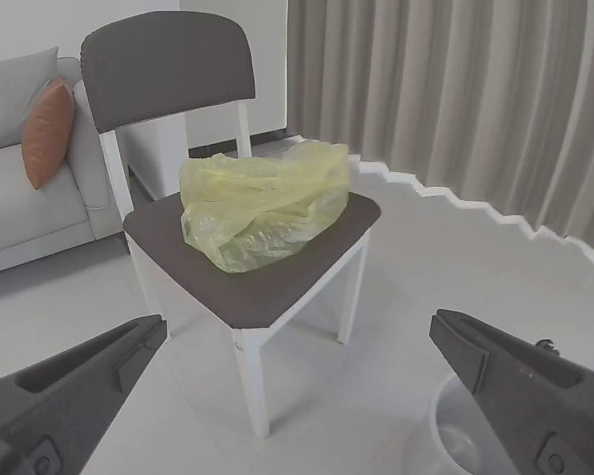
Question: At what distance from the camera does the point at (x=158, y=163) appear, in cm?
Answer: 105.6 centimeters.

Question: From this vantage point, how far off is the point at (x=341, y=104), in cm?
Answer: 182.9 centimeters.

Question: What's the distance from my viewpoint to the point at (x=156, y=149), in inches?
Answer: 40.1 inches.

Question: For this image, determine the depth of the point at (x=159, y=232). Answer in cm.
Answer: 47.6 centimeters.

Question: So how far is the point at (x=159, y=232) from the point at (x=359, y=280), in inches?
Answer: 18.0 inches.

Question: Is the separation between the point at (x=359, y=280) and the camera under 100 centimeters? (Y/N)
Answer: Y.

